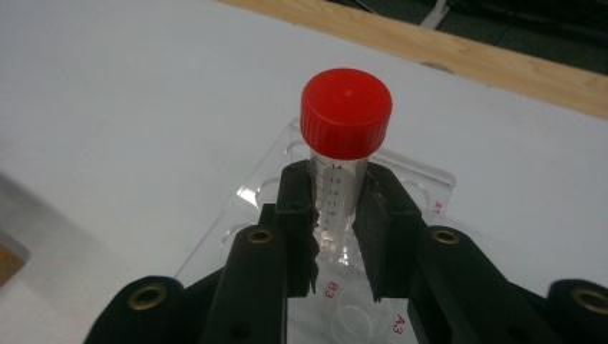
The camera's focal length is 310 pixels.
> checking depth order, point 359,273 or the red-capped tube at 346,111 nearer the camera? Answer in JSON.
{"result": "red-capped tube at 346,111"}
